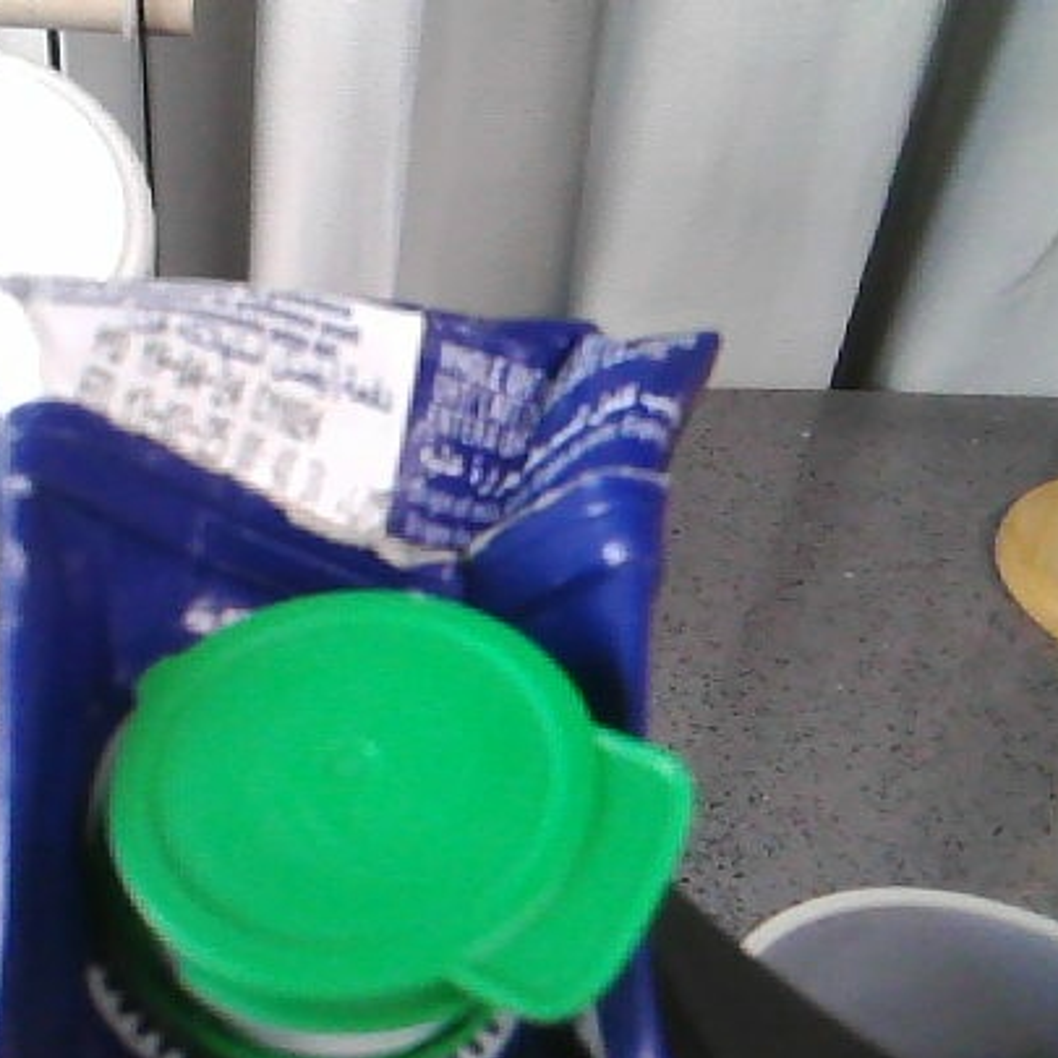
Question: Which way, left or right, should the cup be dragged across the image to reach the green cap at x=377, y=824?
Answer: Left

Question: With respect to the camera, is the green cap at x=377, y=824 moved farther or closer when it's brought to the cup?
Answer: Farther

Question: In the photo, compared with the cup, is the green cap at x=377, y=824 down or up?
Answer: Up

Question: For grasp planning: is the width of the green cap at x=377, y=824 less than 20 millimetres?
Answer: No

